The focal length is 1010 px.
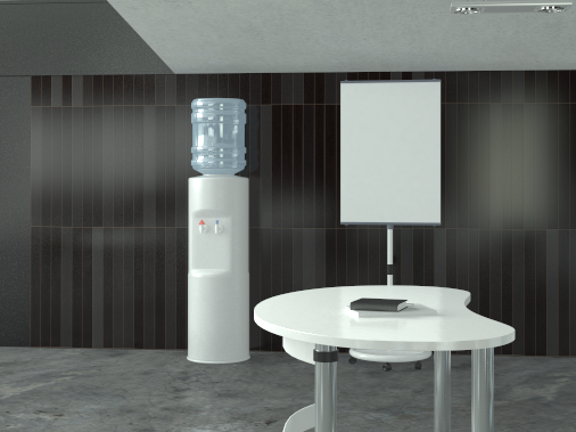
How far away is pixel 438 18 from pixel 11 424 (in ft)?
10.6

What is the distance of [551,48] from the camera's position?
20.9 ft

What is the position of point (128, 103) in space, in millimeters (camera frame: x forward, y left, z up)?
(7283, 1152, 814)

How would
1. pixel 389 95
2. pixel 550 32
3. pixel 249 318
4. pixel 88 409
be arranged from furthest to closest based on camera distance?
1. pixel 249 318
2. pixel 389 95
3. pixel 550 32
4. pixel 88 409

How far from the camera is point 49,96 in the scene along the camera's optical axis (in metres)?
7.35

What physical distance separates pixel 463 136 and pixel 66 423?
3357 mm

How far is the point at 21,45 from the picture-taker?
7373 millimetres

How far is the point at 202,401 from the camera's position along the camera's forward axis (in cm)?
568

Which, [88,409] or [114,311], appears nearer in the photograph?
[88,409]

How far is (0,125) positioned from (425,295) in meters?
4.22

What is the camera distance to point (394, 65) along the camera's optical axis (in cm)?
688

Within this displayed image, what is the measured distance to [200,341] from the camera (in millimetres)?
6819

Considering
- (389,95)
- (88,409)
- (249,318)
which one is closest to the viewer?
(88,409)

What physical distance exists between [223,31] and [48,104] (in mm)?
1817

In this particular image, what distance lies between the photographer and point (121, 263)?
7.34 meters

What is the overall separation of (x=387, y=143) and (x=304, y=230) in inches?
37.0

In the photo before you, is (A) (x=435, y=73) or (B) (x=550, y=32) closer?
(B) (x=550, y=32)

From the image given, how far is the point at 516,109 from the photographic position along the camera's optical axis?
6940 millimetres

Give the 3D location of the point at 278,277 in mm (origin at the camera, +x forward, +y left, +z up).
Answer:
(7198, 67, -435)

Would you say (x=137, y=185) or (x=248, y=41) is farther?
(x=137, y=185)

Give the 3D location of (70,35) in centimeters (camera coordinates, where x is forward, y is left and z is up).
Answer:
(732, 158, 131)

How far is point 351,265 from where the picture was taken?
713 centimetres

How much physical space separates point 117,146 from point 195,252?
3.47ft
